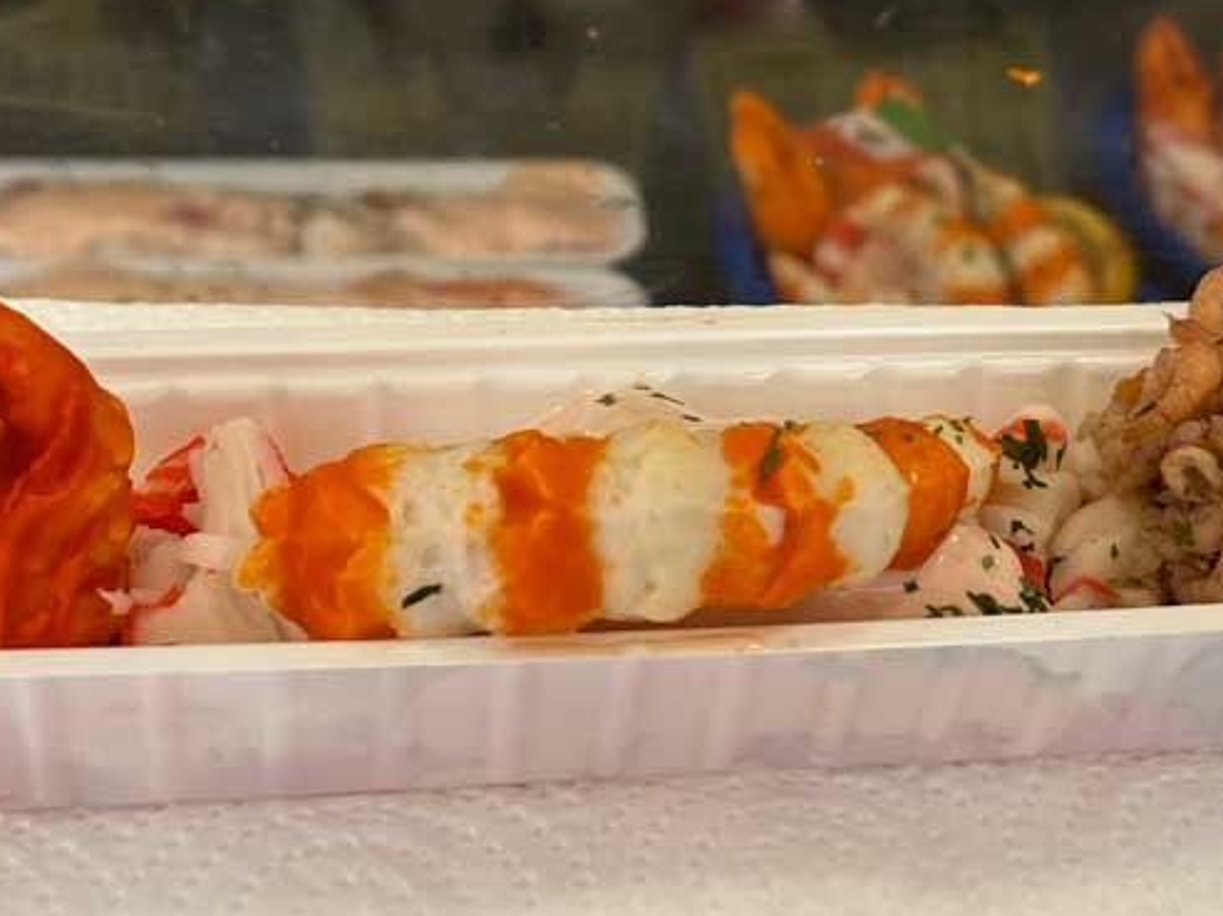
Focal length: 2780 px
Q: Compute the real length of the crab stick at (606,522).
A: approximately 0.07 meters
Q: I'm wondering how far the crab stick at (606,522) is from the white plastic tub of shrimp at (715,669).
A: approximately 0.02 meters
